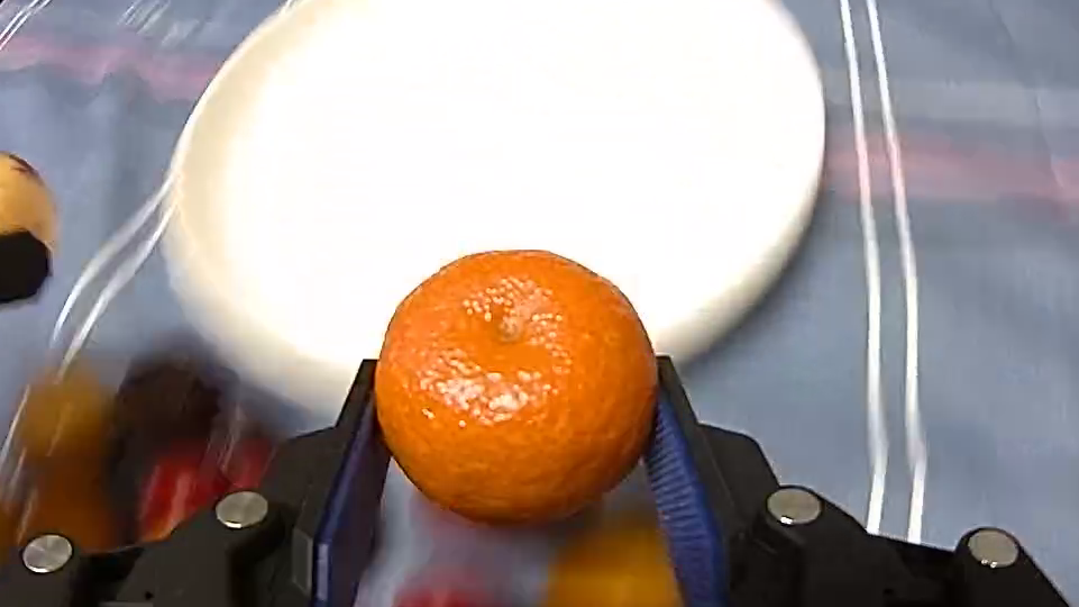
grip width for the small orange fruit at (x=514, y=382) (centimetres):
4.2
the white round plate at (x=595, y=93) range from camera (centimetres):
28.7
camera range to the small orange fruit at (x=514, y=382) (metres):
0.092
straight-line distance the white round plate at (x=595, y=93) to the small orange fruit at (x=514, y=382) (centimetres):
21.0
